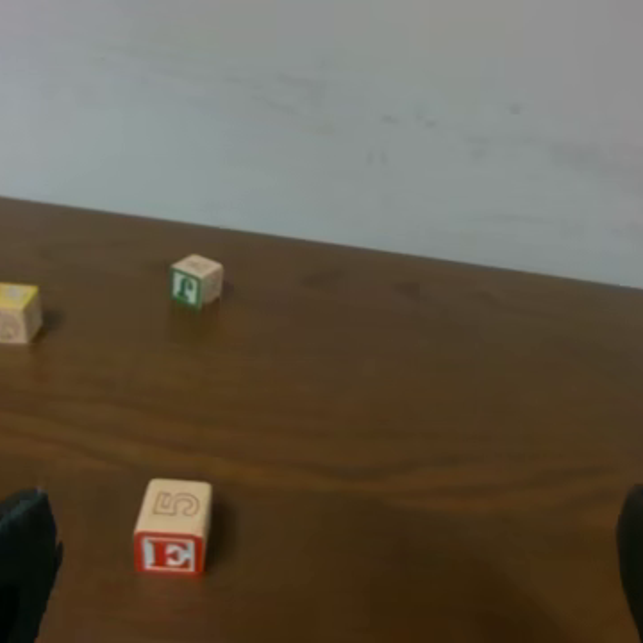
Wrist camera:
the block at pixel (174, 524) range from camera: 25.5 cm.
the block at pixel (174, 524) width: 3.1 cm.
